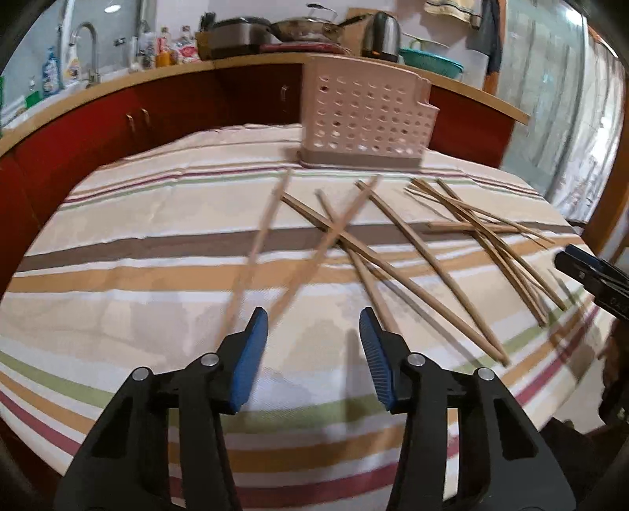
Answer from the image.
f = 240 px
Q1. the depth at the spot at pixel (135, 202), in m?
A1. 0.221 m

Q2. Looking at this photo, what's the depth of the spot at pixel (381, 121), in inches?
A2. 10.2 in

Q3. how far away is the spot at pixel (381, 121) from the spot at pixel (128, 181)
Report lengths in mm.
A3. 355 mm

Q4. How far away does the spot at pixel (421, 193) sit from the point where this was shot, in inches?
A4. 10.8 in

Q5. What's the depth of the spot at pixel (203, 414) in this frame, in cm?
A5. 5.0 cm

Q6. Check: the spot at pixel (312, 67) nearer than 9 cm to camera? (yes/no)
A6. No

